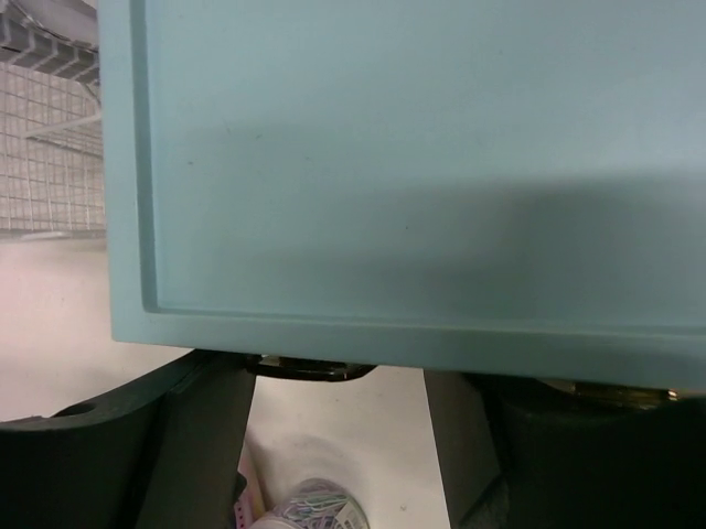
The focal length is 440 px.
the teal box @ (386, 165) range from camera ... 8.3 centimeters.
the spot at (267, 440) camera depth ... 28.2 centimeters.
nearest to cam (the spot at (150, 407)|the spot at (389, 462)) ... The spot at (150, 407).
the spot at (233, 157) depth ... 9.9 centimeters.
the spot at (331, 250) distance to camera ... 8.8 centimeters.
the spot at (226, 163) depth from viewpoint ... 9.9 centimeters.
lens-to-spot at (581, 427) distance ... 4.5 centimeters.
